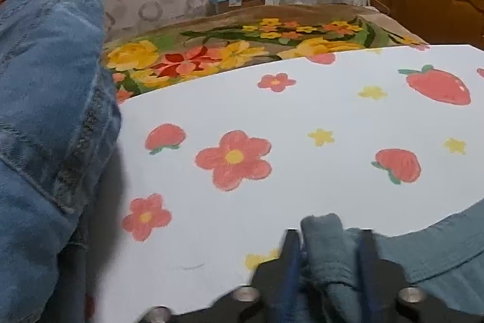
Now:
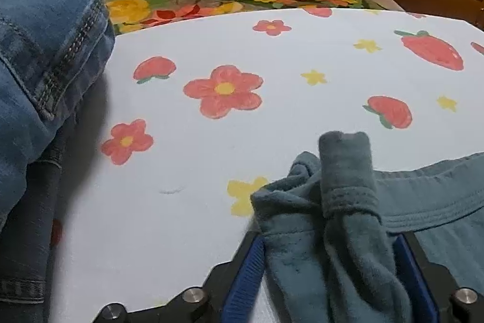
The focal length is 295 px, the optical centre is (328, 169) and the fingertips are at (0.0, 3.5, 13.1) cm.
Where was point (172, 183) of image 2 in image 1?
[193, 259]
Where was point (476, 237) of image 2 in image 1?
out of view
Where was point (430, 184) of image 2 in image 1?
[432, 235]
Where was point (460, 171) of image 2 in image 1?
[459, 218]
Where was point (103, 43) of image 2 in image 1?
[110, 127]
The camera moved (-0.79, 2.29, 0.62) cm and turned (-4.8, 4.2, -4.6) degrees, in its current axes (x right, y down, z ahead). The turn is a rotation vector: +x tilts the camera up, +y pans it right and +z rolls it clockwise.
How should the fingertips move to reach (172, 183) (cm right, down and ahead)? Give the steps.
Match in image 1: (193, 259)
Lens distortion: too large to triangulate
Depth by eye ≈ 13.0 cm
Right of the camera ≈ -7.6 cm
Down from the camera ≈ 0.7 cm
From the fingertips = (right, down, depth) − fingertips = (-7.6, 0.7, 13.0) − (0.0, 3.5, 13.1) = (-7.6, -2.8, -0.1) cm
Between the fingers? no
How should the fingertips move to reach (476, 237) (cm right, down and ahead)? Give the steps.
Match in image 1: out of view, so can't triangulate
Depth by eye ≈ 13.1 cm
Right of the camera ≈ 7.4 cm
Down from the camera ≈ 3.4 cm
From the fingertips = (right, down, depth) − fingertips = (7.4, 3.4, 13.1) − (0.0, 3.5, 13.1) = (7.4, -0.1, 0.0) cm
Between the fingers? no
